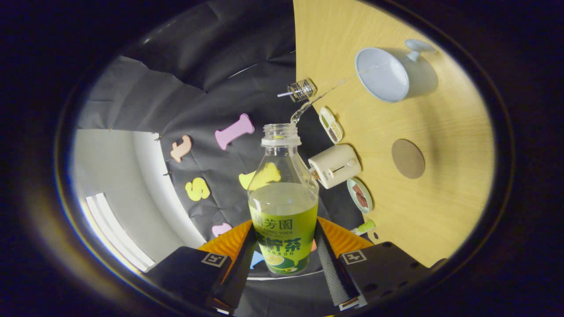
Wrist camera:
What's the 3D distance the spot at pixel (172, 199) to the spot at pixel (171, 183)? It comes to 21.0 cm.
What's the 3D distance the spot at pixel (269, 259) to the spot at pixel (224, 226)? It comes to 109.8 cm.
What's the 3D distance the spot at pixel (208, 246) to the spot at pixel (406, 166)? It comes to 40.5 cm.
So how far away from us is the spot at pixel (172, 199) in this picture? Looks like 105.7 cm.
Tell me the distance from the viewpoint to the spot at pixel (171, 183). It's roughly 103.5 cm from the lens.
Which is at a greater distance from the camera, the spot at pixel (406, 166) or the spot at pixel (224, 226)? My answer is the spot at pixel (224, 226).
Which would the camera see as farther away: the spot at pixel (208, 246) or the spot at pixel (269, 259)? Farther: the spot at pixel (269, 259)
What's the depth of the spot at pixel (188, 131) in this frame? It's 91.2 cm away.
